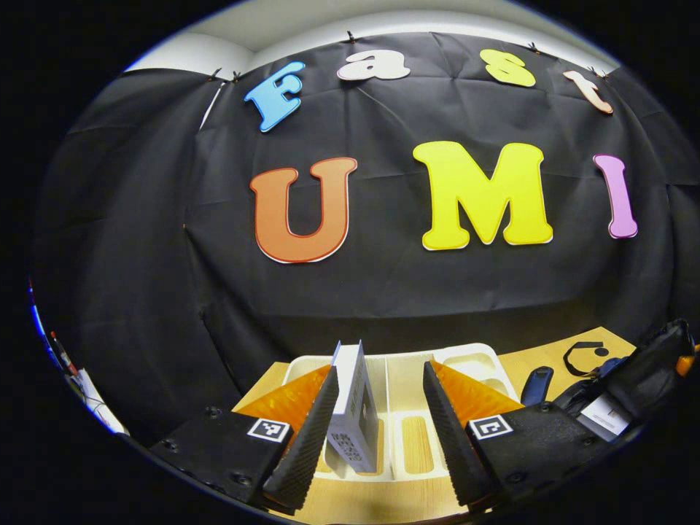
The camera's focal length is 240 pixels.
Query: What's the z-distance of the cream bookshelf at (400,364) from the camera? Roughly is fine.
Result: Approximately 34 cm.
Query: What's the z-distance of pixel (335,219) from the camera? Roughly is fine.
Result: Approximately 55 cm.
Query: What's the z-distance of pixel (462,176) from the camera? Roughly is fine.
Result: Approximately 46 cm.
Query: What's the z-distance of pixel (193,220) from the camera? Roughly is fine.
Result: Approximately 60 cm.
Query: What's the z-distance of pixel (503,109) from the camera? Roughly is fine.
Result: Approximately 39 cm.
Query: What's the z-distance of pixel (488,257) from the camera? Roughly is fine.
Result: Approximately 47 cm.
